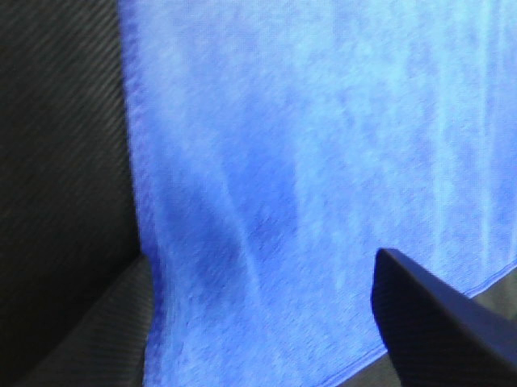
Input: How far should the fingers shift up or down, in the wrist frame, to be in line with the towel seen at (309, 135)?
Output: up 31 millimeters
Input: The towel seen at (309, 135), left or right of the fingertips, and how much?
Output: right 22 millimeters
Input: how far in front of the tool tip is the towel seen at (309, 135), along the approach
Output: 54 millimeters
